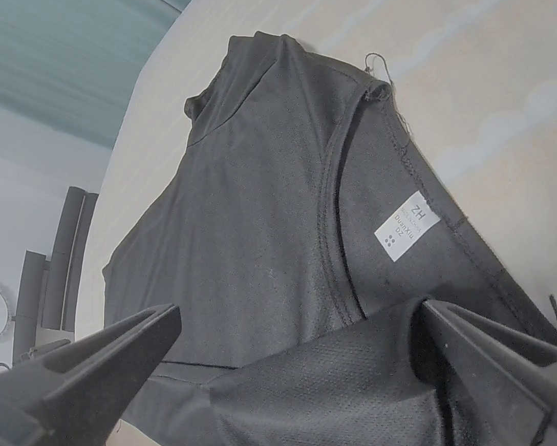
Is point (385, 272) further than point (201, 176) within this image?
No

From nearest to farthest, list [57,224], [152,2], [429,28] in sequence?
[429,28] < [152,2] < [57,224]

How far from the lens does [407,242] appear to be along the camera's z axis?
12.2cm

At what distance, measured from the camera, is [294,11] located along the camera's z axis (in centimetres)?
24.2

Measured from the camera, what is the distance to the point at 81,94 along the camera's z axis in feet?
5.416

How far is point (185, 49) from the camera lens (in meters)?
0.571

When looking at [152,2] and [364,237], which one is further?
[152,2]

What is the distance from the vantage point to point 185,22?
30.12 inches

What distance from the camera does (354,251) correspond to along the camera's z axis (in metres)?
0.143

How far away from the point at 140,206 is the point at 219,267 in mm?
308

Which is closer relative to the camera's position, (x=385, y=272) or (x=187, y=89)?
(x=385, y=272)

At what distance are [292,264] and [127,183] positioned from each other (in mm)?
567

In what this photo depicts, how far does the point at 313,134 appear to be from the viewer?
6.99 inches

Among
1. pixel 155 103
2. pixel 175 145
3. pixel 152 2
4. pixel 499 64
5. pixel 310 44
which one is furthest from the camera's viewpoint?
pixel 152 2

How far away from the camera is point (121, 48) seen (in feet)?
4.418

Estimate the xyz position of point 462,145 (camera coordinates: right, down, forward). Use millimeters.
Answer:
(91, -35, 109)

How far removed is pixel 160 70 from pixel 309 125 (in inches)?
31.62

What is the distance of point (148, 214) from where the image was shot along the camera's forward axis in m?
0.385

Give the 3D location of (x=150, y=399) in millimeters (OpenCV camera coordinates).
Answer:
(-148, 210, 271)

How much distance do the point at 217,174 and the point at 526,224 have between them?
0.805 feet

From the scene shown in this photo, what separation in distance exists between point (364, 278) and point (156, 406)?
28.1cm

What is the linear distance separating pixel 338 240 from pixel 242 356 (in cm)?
10.9

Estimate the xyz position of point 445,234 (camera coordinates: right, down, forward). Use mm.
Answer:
(76, 7, 109)
